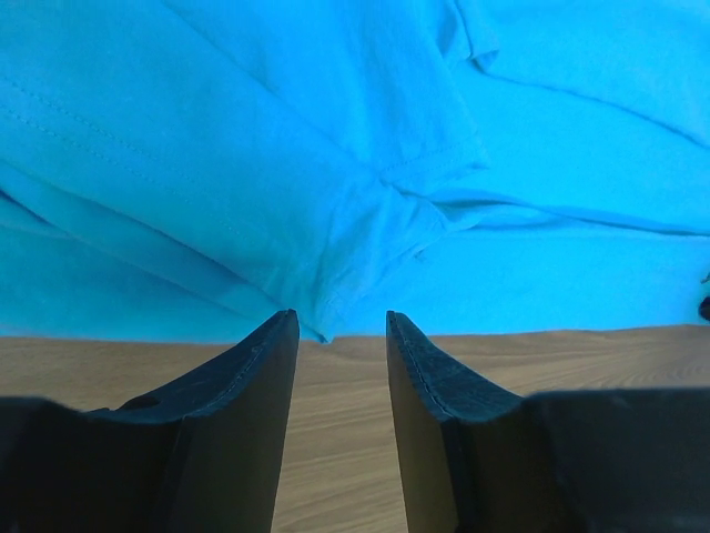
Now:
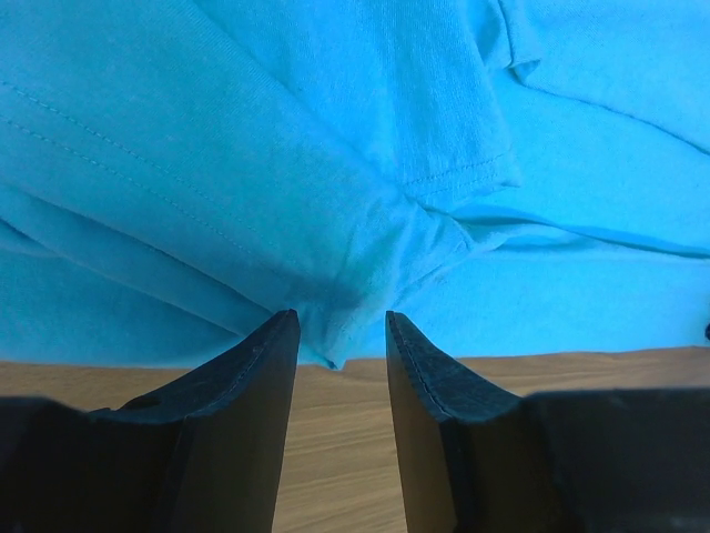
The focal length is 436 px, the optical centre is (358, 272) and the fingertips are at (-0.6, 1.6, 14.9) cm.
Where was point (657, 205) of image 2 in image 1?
[632, 184]
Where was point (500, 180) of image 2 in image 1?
[469, 162]
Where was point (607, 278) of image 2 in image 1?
[587, 256]
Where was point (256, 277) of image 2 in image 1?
[247, 256]
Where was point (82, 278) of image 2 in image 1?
[92, 257]
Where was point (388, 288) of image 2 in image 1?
[370, 265]
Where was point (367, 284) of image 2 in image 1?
[350, 262]
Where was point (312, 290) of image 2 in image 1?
[299, 268]
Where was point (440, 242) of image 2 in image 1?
[416, 222]
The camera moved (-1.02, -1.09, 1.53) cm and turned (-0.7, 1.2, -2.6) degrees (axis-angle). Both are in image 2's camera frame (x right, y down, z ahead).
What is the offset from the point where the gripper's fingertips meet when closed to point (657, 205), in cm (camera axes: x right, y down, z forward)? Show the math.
Same point in image 1: (632, 184)
Lens distortion: small
With the camera's turn undone = (632, 184) rotated by (0.7, -1.2, 2.6) degrees = (624, 192)
Parallax in x = 624 - 657 = -33 px
Pixels from centre = 624 - 358 = 266 px
Depth = (focal length × move right - pixels from centre × move ahead) / parallax = (436 × (-1.02) - 266 × 1.53) / (-33) = (-444.72 - 406.98) / (-33) = -851.7 / (-33) = 25.8 cm
Right of the camera ≈ 18.0 cm
Down from the camera ≈ -4.0 cm
Offset = (right, down, depth) - fingertips = (18.0, -4.0, 25.8) - (-0.6, 1.6, 14.9) = (18.6, -5.6, 10.9) cm
Would the fingertips close on that exact spot? no
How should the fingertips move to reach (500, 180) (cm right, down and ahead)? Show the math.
Same point in image 1: (469, 162)
Lens distortion: small
With the camera's turn undone = (469, 162) rotated by (0.7, -1.2, 2.6) degrees = (465, 162)
Parallax in x = 465 - 500 = -35 px
Pixels from centre = 465 - 358 = 107 px
Depth = (focal length × move right - pixels from centre × move ahead) / parallax = (436 × (-1.02) - 107 × 1.53) / (-35) = (-444.72 - 163.71) / (-35) = -608.43 / (-35) = 17.4 cm
Right of the camera = (x - centre x) × depth / focal length = (500 - 358) × 17.4 / 436 = 5.7 cm
Down from the camera = (y - centre y) × depth / focal length = (180 - 272) × 17.4 / 436 = -3.7 cm
Offset = (right, down, depth) - fingertips = (5.7, -3.7, 17.4) - (-0.6, 1.6, 14.9) = (6.3, -5.3, 2.5) cm
Would the fingertips close on that exact spot? no
